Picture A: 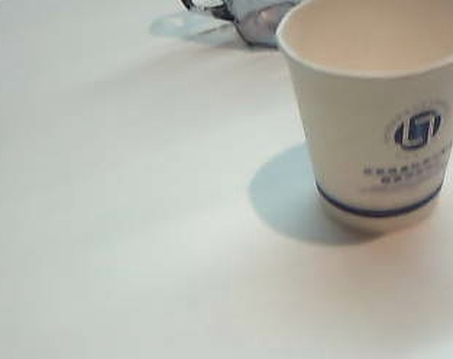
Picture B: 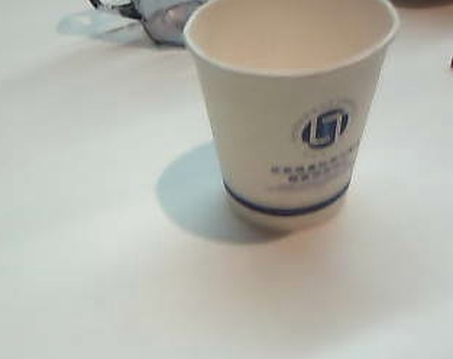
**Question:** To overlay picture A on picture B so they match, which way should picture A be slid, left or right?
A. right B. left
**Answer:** B

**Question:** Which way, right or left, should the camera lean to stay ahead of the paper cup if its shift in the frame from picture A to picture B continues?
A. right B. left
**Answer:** B

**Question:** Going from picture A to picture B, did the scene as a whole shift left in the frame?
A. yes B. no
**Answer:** A

